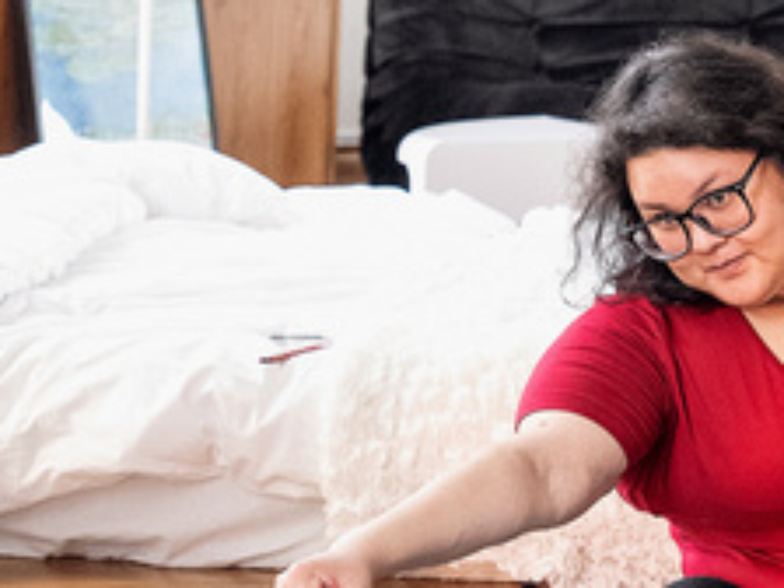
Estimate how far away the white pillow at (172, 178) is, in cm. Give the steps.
Edge pixels: (57, 143), (287, 216)
Physical size ≈ 38.2 cm
Size in pixels = √((287 - 57)² + (216 - 143)²) = 241 px
Focal length ≈ 2700 px
Distance = focal length × physical size / size in pixels = 2700 × 38.2 / 241 = 428.0 cm
